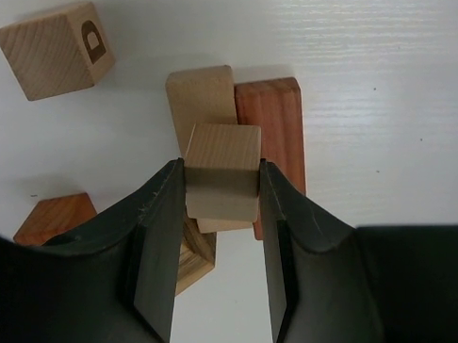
width (the light tan wooden block at (x=57, y=53)) (centimetres): 3.9
